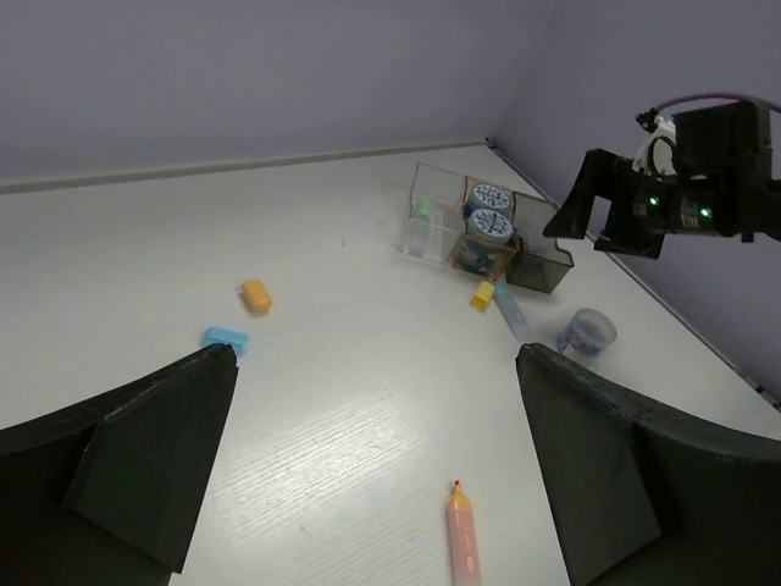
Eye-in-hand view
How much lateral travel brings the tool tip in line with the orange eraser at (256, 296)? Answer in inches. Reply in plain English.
Just about 5.8 inches left.
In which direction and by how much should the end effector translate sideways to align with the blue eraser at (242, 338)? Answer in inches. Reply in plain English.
My estimate is 6.0 inches left.
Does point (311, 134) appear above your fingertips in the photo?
Yes.
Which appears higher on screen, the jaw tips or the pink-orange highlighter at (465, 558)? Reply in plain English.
The jaw tips are higher in the 2D image.
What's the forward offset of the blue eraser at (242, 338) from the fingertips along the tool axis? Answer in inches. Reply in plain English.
7.9 inches forward.
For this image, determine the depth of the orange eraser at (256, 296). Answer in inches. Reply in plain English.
About 21.2 inches from the camera.
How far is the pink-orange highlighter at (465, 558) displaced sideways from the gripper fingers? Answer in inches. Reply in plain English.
For the pink-orange highlighter at (465, 558): 2.7 inches right.
